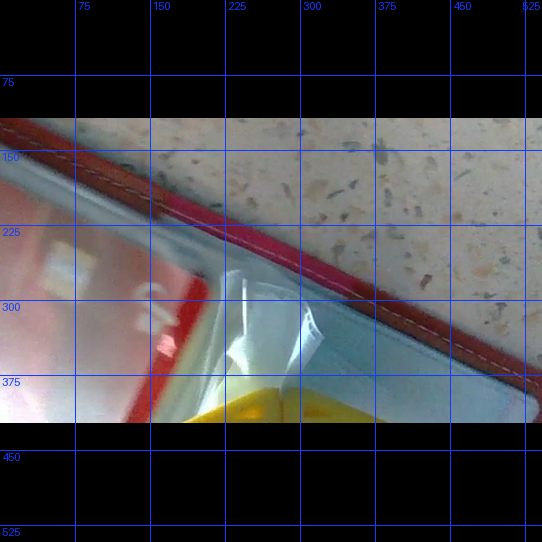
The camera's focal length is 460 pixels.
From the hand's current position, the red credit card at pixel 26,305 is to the left.
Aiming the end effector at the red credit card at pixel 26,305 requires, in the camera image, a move up.
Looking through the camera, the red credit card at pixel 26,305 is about 10 cm away.
